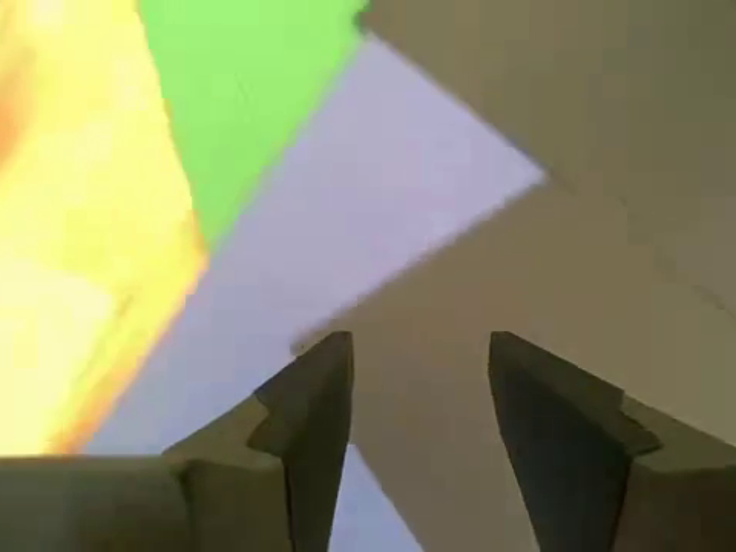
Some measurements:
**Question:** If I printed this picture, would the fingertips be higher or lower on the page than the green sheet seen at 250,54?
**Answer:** lower

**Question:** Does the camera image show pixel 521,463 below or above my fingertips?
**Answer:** below

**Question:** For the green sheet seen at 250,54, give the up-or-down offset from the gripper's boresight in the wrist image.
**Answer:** 6.9cm up

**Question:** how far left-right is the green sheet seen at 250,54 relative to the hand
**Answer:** 6.0cm to the left

